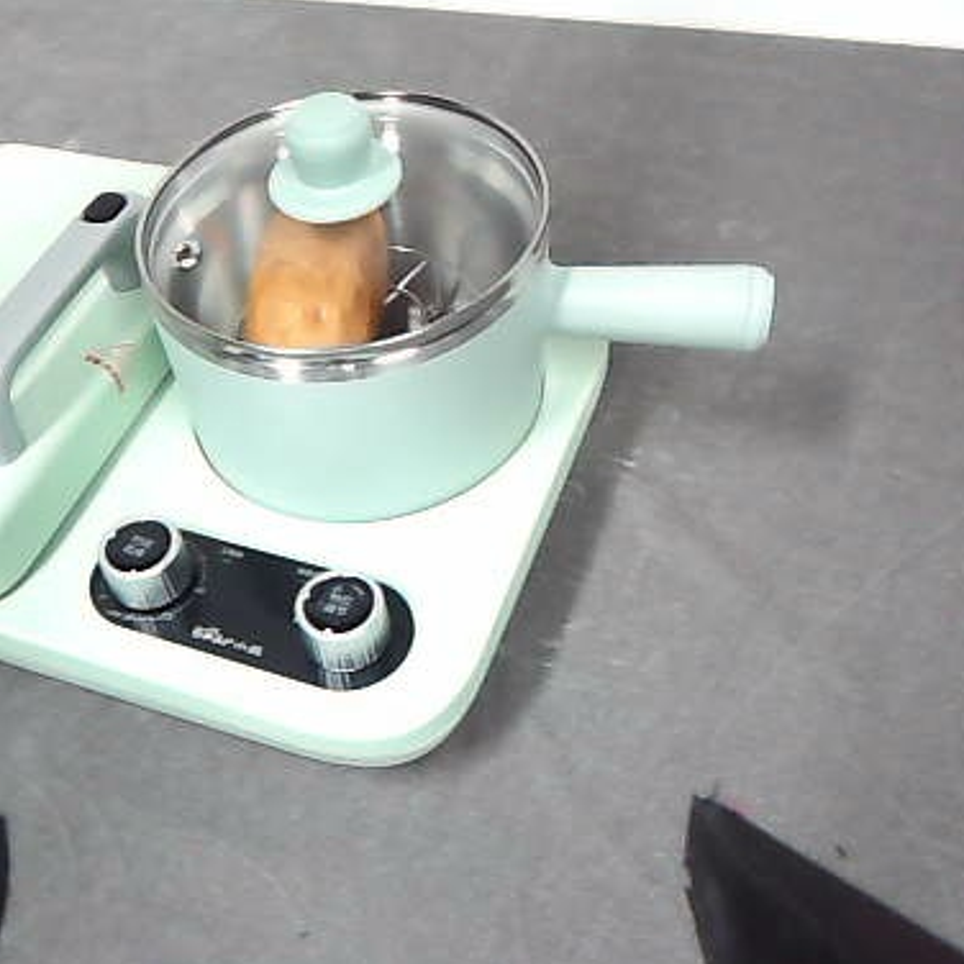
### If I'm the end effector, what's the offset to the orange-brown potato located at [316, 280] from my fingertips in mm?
11 left, 15 up, 335 forward

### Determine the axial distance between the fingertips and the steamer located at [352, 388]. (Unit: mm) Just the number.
294

